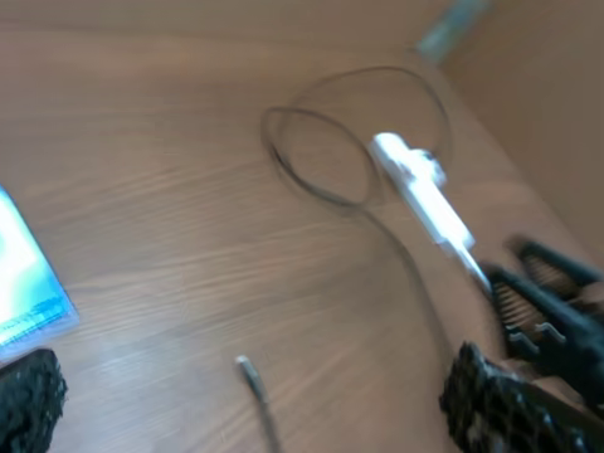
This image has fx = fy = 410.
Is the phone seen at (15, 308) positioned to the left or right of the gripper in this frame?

left

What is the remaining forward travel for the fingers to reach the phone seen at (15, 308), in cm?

21.0

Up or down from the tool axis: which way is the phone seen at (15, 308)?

down

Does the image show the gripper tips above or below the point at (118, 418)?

above

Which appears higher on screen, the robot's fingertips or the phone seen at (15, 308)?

the phone seen at (15, 308)

